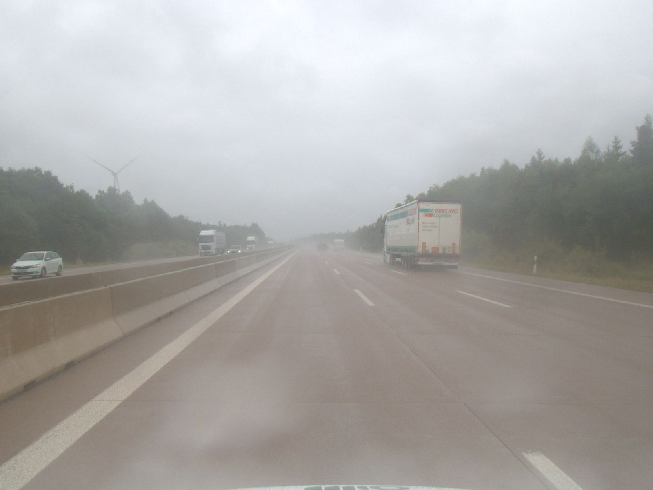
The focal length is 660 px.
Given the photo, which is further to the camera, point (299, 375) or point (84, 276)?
point (84, 276)

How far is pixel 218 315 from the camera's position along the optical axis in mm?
13982

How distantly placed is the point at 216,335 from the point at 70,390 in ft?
13.0

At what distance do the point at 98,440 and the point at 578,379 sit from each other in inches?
207

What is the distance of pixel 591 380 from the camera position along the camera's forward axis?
24.6ft

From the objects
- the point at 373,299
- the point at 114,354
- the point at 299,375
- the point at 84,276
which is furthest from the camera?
the point at 373,299

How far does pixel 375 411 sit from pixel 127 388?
2.69m

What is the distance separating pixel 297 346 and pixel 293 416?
3937 millimetres

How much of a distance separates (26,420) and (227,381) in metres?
2.23

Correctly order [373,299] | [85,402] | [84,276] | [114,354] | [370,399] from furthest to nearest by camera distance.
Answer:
[373,299], [84,276], [114,354], [370,399], [85,402]

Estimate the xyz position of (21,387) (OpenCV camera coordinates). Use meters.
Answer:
(-3.03, 1.34, 6.52)

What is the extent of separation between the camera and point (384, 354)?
9.19 meters

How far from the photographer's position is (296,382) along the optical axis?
7.28 meters

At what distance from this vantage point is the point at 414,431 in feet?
17.9

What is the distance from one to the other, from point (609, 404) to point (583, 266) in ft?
141

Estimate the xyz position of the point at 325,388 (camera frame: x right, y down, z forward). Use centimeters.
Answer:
(-1, 146, 703)

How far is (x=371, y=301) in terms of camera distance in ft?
58.3

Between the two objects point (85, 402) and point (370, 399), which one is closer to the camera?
point (85, 402)

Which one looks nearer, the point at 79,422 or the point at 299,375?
the point at 79,422

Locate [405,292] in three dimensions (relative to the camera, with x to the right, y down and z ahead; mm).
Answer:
(4473, 2558, 37366)

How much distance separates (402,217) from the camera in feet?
123

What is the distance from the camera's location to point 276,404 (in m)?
6.22

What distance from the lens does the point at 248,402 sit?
6.30 metres
